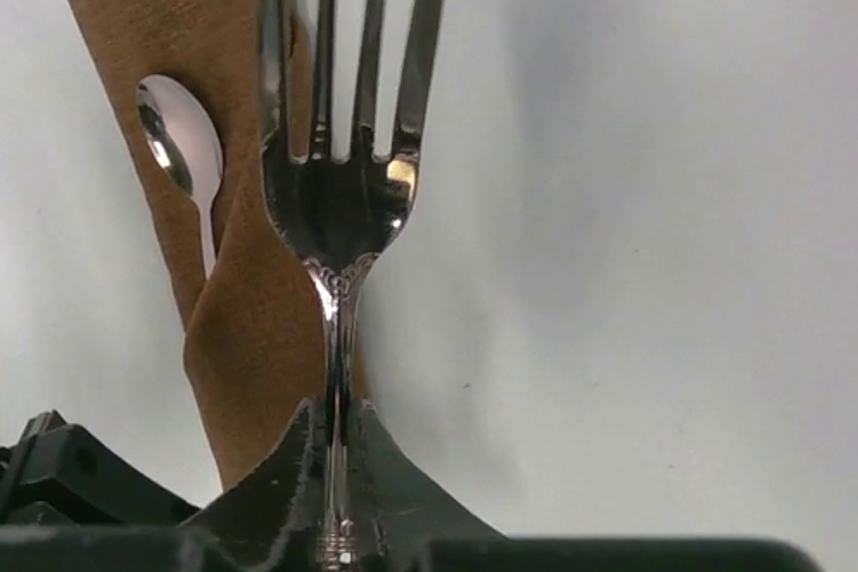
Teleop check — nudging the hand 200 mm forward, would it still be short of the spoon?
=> No
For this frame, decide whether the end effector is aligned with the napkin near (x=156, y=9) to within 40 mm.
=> No
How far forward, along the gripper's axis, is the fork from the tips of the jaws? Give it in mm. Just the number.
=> 19
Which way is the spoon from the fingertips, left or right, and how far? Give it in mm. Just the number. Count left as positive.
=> 62
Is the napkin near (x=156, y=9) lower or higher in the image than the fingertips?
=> Higher
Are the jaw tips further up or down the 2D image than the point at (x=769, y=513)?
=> Up
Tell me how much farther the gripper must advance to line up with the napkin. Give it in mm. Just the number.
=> 164
